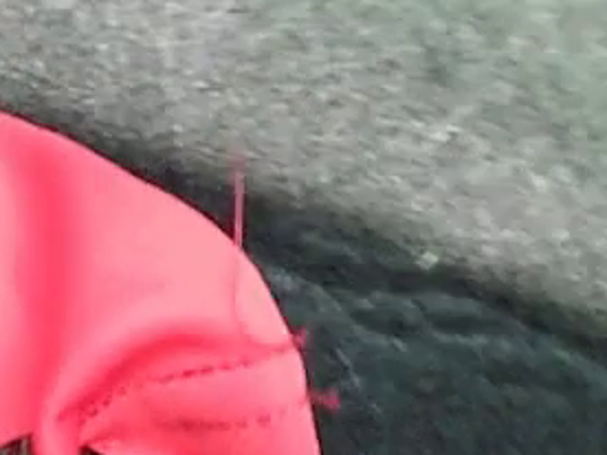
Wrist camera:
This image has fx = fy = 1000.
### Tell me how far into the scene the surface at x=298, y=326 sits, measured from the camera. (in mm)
Looks like 155 millimeters.

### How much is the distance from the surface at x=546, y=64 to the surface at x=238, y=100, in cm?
About 4.3 centimeters.

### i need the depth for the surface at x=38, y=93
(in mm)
I'd say 141 millimeters.

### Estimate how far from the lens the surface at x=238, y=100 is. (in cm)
Its depth is about 14.6 centimeters.

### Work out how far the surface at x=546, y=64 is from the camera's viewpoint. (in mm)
Looks like 152 millimeters.

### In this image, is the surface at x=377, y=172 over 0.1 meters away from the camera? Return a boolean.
true

